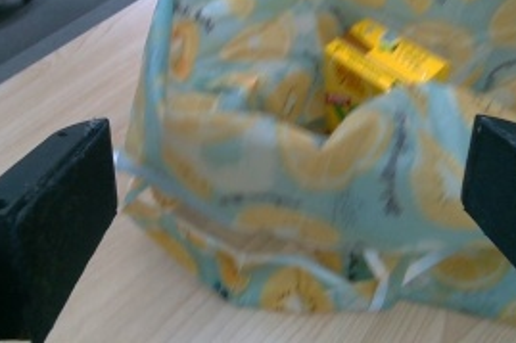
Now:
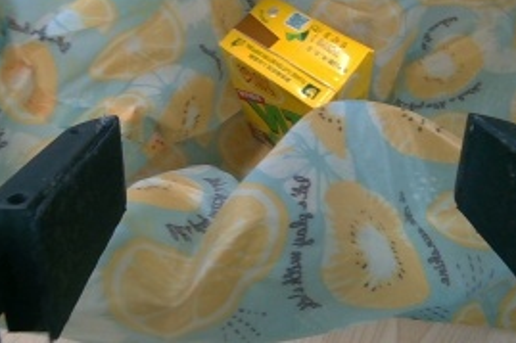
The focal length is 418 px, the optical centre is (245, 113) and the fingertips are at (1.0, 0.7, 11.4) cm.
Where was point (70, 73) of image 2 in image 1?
[207, 49]
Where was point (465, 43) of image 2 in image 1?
out of view
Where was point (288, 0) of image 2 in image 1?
[383, 24]
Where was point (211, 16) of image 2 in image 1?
[317, 31]
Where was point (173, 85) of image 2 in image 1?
[283, 72]
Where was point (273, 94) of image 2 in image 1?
[361, 91]
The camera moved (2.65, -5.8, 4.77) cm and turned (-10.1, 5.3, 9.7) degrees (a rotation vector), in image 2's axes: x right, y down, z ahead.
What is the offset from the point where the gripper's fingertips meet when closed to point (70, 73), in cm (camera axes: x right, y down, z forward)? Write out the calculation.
Same point in image 1: (207, 49)
Lens distortion: small
With the camera's turn undone = (207, 49) rotated by (10.1, -5.3, -9.7) degrees = (148, -19)
Shift in y = -19 - 73 = -92 px
Pixels from centre = -19 - 113 = -132 px
Depth = (focal length × move down - pixels from centre × move ahead) / shift = (418 × (-5.8) - (-132) × 4.77) / (-92) = (-2424.4 - (-629.64)) / (-92) = -1794.76 / (-92) = 19.5 cm
Right of the camera = (x - centre x) × depth / focal length = (70 - 245) × 19.5 / 418 = -8.2 cm
Down from the camera = (y - centre y) × depth / focal length = (73 - 113) × 19.5 / 418 = -1.9 cm
Offset = (right, down, depth) - fingertips = (-8.2, -1.9, 19.5) - (1.0, 0.7, 11.4) = (-9.2, -2.6, 8.1) cm
Would the fingertips close on that exact spot? no
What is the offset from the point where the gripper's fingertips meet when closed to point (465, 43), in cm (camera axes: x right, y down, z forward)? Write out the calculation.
Same point in image 1: out of view, so can't triangulate
Depth ≈ 20.9 cm
Right of the camera = (x - centre x) × depth / focal length = (465 - 245) × 20.9 / 418 = 11.0 cm
Down from the camera = (y - centre y) × depth / focal length = (43 - 113) × 20.9 / 418 = -3.5 cm
Offset = (right, down, depth) - fingertips = (11.0, -3.5, 20.9) - (1.0, 0.7, 11.4) = (10.0, -4.2, 9.5) cm
Would the fingertips close on that exact spot? no
